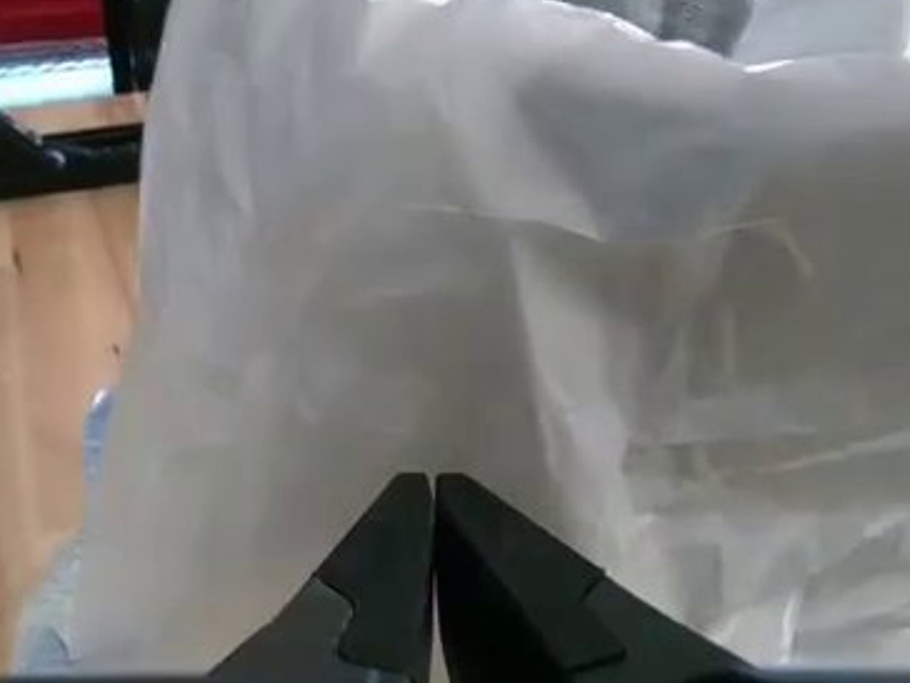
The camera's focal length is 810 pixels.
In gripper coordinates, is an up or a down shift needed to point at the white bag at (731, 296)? Move the gripper up.
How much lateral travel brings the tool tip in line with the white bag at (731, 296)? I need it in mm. 43 millimeters to the right, roughly.
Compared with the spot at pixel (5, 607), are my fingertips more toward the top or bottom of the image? The fingertips are closer to the top edge than the spot at pixel (5, 607).
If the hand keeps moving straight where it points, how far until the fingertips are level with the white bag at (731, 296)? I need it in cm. Something like 1.8 centimeters.
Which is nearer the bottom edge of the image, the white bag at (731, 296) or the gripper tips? The gripper tips are nearer the bottom of the image than the white bag at (731, 296).
